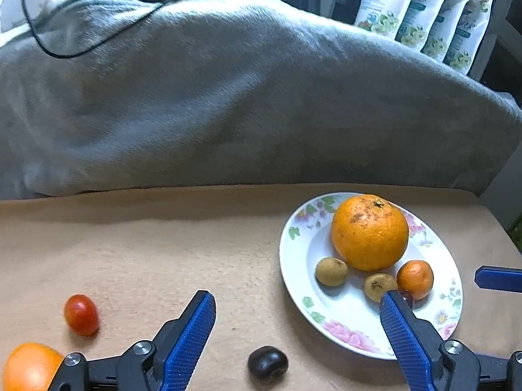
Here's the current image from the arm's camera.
The small tan round fruit at column 330, row 271 is approximately 0.027 m in width.
When the small tan round fruit at column 330, row 271 and the red cherry tomato are compared by camera distance, the farther is the small tan round fruit.
The camera sees the plate at a depth of 0.200 m.
